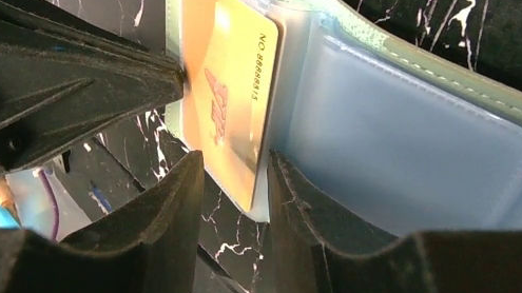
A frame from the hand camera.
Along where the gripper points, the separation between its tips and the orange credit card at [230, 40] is 0.025 m.
